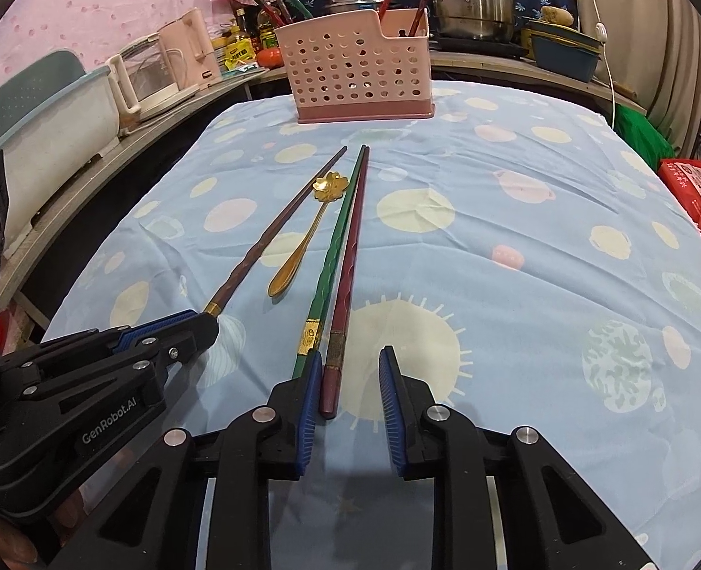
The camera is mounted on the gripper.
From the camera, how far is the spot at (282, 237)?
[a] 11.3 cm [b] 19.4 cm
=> b
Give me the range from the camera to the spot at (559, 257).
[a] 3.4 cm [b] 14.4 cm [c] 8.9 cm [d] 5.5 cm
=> b
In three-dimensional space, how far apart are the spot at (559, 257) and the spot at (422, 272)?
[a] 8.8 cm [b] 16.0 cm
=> a
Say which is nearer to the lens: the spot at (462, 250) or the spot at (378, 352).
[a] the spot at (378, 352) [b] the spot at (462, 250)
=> a
